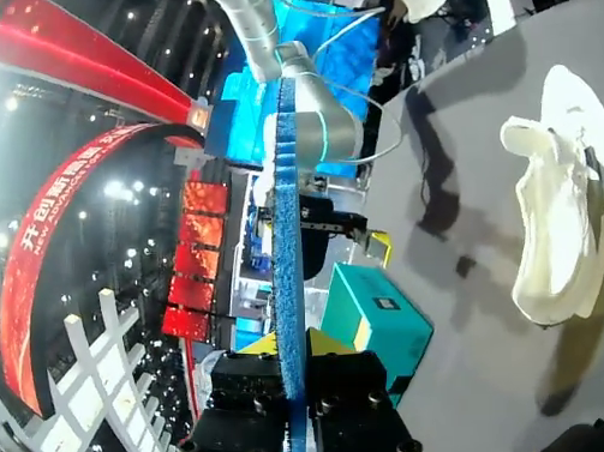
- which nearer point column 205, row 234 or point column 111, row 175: point column 111, row 175
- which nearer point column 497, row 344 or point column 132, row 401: point column 497, row 344
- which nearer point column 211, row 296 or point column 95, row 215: point column 95, row 215
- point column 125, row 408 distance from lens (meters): 3.8
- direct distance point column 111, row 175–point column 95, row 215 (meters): 0.8
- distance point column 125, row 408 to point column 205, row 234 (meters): 5.2
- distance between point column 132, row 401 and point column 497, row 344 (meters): 7.4
